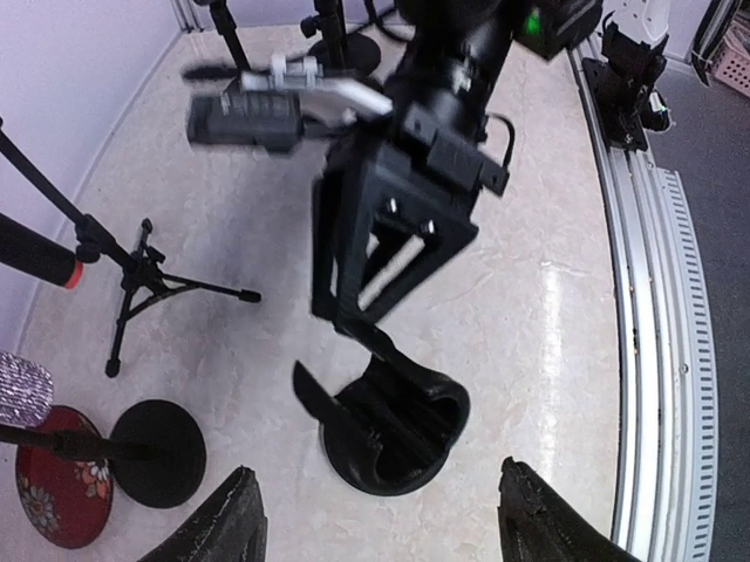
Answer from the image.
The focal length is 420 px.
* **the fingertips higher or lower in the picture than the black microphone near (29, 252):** Lower.
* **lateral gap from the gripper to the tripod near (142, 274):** Left 9 inches.
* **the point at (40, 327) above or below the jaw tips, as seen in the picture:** Above.
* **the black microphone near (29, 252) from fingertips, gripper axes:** Left 11 inches, up 0 inches, forward 7 inches.
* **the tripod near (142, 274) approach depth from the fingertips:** 10 inches.
